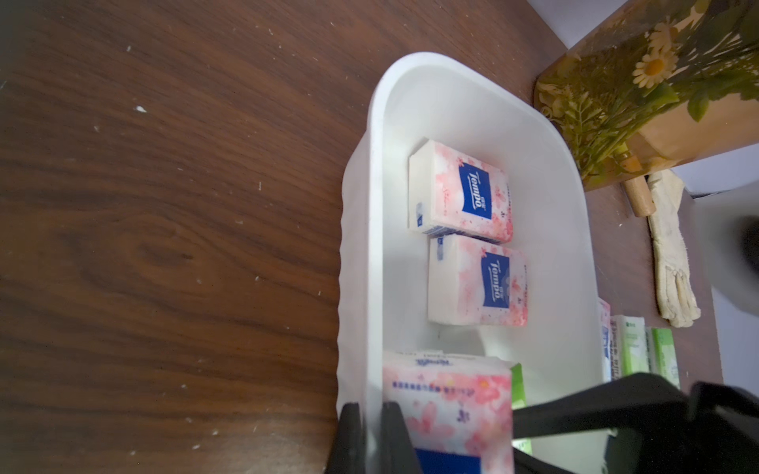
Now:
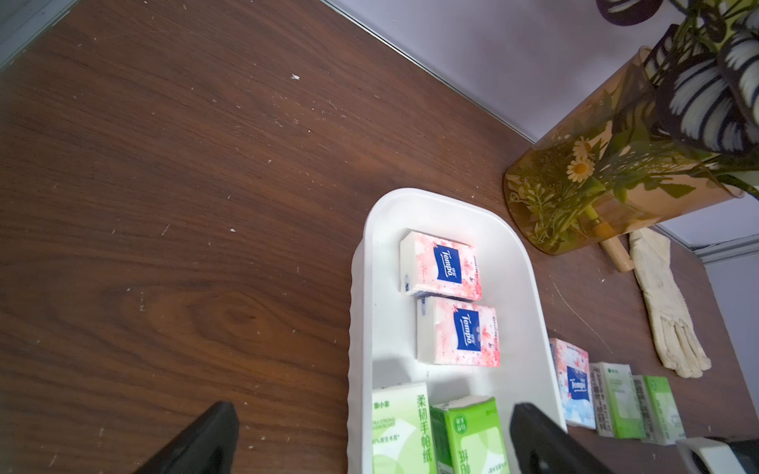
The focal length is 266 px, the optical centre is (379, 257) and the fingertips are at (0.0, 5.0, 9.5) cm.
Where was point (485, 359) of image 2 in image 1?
[512, 318]
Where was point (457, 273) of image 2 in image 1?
[487, 205]
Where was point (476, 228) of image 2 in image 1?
[517, 140]
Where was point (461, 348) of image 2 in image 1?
[488, 305]
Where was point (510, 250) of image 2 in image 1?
[558, 176]
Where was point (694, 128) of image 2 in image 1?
out of view
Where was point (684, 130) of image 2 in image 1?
out of view
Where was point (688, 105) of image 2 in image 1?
out of view
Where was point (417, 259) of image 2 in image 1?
[437, 180]
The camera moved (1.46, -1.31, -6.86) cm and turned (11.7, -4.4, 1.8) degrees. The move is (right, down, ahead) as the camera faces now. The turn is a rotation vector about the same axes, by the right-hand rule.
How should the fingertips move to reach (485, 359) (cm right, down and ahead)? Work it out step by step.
Same point in image 1: (512, 318)
Lens distortion: small
With the camera's turn undone = (512, 318) rotated by (-11.7, 4.4, -1.8) degrees = (553, 378)
Disparity in x = 553 - 485 = 68 px
Pixels from centre = 553 - 379 = 174 px
Depth = (focal length * move right - pixels from centre * move ahead) / disparity = (266 * 1.46 - 174 * (-6.86)) / 68 = (388.36 - (-1193.64)) / 68 = 1582 / 68 = 23.3 cm
Right of the camera ≈ 9.2 cm
Down from the camera ≈ 8.3 cm
Offset = (right, down, depth) - fingertips = (9.2, 8.3, 23.3) - (0.0, 5.0, 9.5) = (9.2, 3.3, 13.8) cm
If I closed now, would that point be between the fingertips? no
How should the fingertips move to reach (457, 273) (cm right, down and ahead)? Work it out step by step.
Same point in image 1: (487, 205)
Lens distortion: small
With the camera's turn undone = (487, 205) rotated by (-11.7, 4.4, -1.8) degrees = (508, 255)
Disparity in x = 508 - 457 = 51 px
Pixels from centre = 508 - 379 = 129 px
Depth = (focal length * move right - pixels from centre * move ahead) / disparity = (266 * 1.46 - 129 * (-6.86)) / 51 = (388.36 - (-884.94)) / 51 = 1273.3 / 51 = 25.0 cm
Right of the camera = (x - centre x) * depth / focal length = (457 - 379) * 25.0 / 266 = 7.3 cm
Down from the camera = (y - centre y) * depth / focal length = (273 - 257) * 25.0 / 266 = 1.5 cm
Offset = (right, down, depth) - fingertips = (7.3, 1.5, 25.0) - (0.0, 5.0, 9.5) = (7.3, -3.5, 15.5) cm
If I closed now, would that point be between the fingertips? no
